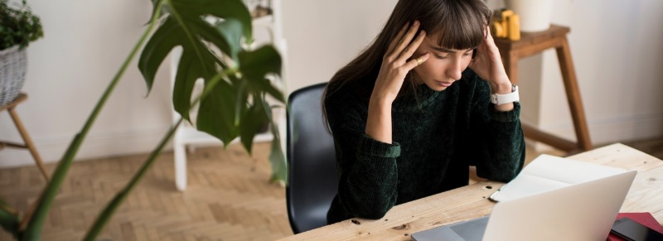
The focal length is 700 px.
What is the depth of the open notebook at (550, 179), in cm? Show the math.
Edges: (491, 200), (623, 169)
True span: about 31.5 cm
Apparent span = sqrt((623 - 491)^2 + (200 - 169)^2) = 136 px
Depth = focal length * true span / apparent span = 700 * 31.5 / 136 = 162.1 cm
